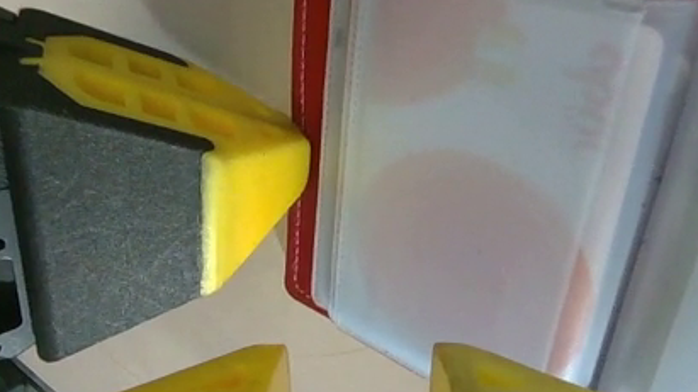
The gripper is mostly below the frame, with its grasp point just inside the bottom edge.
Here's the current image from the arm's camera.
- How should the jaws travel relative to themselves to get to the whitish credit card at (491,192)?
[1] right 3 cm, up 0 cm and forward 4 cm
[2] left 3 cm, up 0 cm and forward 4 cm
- [1] right 3 cm, up 0 cm and forward 4 cm
